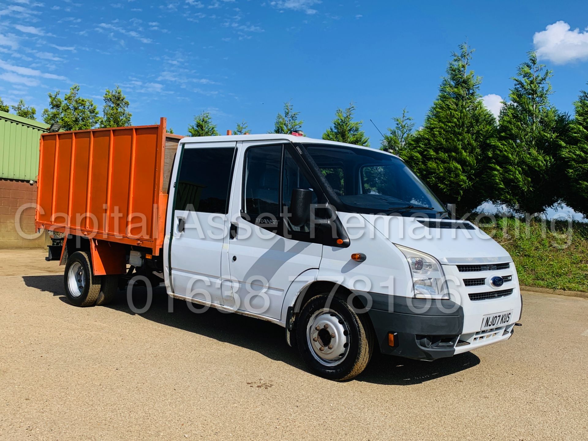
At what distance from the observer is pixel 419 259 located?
4418 mm

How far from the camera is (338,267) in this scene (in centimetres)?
476

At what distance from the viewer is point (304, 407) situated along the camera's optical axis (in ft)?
13.7

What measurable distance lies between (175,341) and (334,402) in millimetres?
2443

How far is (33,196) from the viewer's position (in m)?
18.6

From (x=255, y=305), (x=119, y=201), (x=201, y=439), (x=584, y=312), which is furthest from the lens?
(x=584, y=312)

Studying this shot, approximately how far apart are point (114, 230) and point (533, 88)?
37.5 ft

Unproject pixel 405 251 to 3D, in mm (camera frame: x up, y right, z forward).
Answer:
(-261, 945, 4441)

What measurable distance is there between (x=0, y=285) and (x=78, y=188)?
310cm

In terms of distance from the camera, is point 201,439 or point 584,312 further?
point 584,312

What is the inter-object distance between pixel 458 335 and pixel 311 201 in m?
1.71

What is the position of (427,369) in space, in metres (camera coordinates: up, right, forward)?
(-1.53, 1.37, 5.38)

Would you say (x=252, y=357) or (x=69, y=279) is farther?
(x=69, y=279)

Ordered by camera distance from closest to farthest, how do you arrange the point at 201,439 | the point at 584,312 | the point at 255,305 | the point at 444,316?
1. the point at 201,439
2. the point at 444,316
3. the point at 255,305
4. the point at 584,312

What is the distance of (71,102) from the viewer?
108 ft

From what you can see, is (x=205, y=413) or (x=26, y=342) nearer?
(x=205, y=413)

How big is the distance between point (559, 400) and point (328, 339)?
2.06 meters

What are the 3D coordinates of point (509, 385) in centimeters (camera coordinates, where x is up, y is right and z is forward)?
(-154, 201, 489)

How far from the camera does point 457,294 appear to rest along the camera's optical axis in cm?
441

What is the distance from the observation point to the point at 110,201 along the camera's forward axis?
7160 millimetres

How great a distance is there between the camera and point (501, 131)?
13852 millimetres

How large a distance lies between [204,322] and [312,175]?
3094mm

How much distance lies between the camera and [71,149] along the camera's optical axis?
7945 mm
